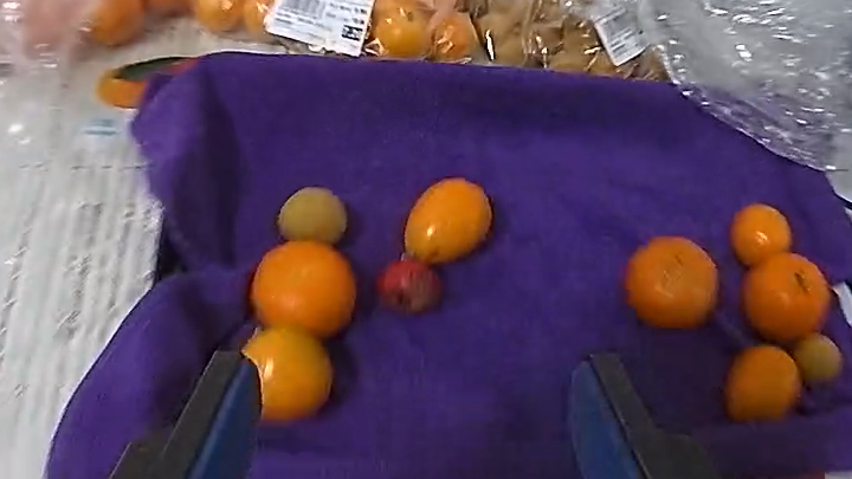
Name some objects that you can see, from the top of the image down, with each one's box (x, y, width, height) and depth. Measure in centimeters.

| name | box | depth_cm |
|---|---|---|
| orange fruit | [372, 6, 58, 54] | 39.5 |
| orange fruit | [432, 12, 47, 50] | 41.2 |
| orange fruit | [404, 179, 88, 86] | 30.7 |
| orange fruit | [730, 203, 62, 64] | 32.7 |
| orange fruit | [625, 237, 93, 92] | 29.5 |
| orange fruit | [250, 240, 106, 98] | 26.7 |
| orange fruit | [741, 253, 92, 91] | 29.3 |
| red round fruit | [377, 258, 66, 55] | 28.6 |
| orange fruit | [243, 325, 90, 97] | 24.3 |
| orange fruit | [790, 334, 54, 52] | 28.4 |
| orange fruit | [724, 345, 78, 77] | 26.6 |

